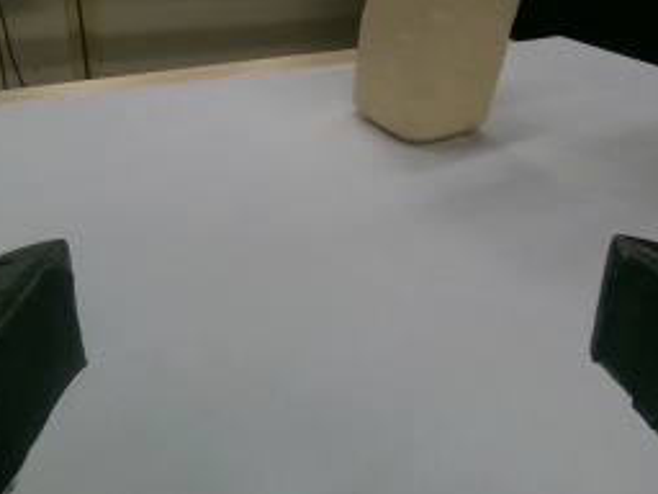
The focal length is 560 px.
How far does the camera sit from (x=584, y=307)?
265 mm

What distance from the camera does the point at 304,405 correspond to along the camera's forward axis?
0.201 meters

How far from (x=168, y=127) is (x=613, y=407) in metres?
0.306

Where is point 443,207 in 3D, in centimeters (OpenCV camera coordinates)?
(6.5, -2.3, 32.7)

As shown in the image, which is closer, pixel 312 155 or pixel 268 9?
pixel 312 155

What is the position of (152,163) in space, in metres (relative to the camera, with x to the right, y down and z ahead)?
(-0.109, -0.052, 0.335)

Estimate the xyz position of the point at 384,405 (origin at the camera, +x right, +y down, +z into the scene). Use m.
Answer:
(0.019, 0.057, 0.206)

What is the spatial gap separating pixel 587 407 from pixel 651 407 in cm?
14.1

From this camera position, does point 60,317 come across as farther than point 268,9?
No

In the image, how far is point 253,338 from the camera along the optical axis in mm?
224

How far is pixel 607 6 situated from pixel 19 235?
1058 mm

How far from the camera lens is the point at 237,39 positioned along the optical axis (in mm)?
1644

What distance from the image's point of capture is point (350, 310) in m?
0.246

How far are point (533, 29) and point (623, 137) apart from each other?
2.645 ft

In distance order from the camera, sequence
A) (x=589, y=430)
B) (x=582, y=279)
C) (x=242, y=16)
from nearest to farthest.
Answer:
(x=589, y=430) → (x=582, y=279) → (x=242, y=16)

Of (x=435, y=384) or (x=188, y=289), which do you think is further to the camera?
(x=188, y=289)

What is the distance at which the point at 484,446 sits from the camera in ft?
0.647

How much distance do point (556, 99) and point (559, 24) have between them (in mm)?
697

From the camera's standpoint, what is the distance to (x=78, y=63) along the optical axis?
4.546 ft

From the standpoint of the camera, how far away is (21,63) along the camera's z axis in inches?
51.06

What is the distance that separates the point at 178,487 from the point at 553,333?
0.166 m

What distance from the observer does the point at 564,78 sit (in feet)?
1.847

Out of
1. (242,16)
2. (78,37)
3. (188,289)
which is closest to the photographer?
(188,289)
